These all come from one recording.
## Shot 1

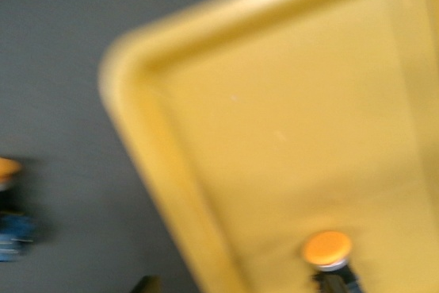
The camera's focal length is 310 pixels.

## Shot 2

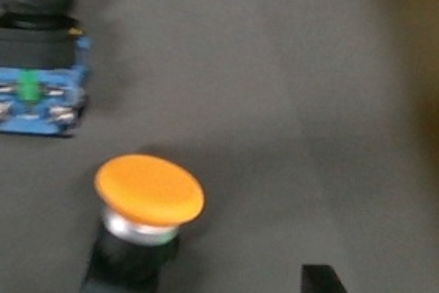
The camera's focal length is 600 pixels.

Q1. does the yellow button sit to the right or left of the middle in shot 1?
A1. right

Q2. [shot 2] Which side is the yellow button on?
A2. left

